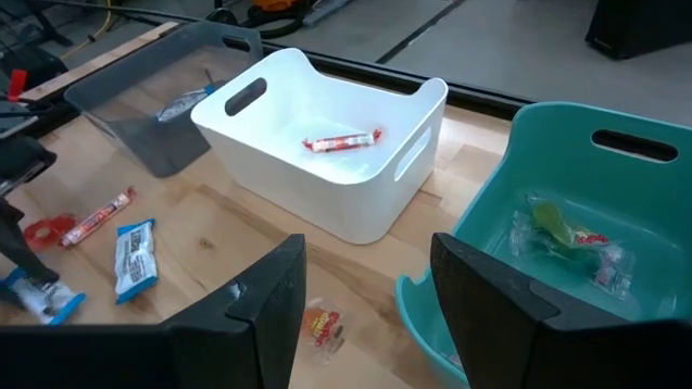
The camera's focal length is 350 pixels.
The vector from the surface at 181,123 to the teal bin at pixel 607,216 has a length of three hundred eighty-seven millimetres.
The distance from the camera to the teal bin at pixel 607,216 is two hundred sixty-two millimetres.
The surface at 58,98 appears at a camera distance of five hundred nine millimetres.
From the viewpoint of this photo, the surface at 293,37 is two thousand six hundred thirty-four millimetres away.
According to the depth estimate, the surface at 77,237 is three hundred thirty-five millimetres from the camera.
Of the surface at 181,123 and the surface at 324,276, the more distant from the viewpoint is the surface at 181,123.
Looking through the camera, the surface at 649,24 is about one thousand seven hundred fifty-six millimetres away.
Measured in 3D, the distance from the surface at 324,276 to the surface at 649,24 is two thousand three hundred twenty millimetres.
